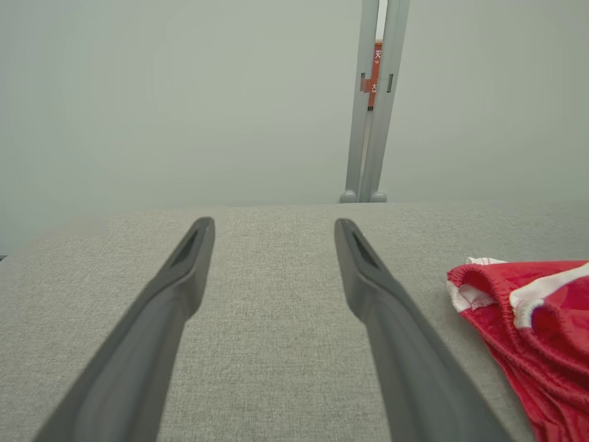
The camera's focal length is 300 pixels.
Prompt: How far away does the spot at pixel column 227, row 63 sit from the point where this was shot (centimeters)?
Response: roughly 56.5 centimeters

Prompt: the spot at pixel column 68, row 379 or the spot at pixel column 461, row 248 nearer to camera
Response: the spot at pixel column 68, row 379

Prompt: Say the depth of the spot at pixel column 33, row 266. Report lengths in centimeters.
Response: roughly 29.9 centimeters

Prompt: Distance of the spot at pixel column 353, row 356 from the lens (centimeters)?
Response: roughly 21.3 centimeters

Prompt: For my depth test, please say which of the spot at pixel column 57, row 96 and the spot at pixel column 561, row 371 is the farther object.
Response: the spot at pixel column 57, row 96

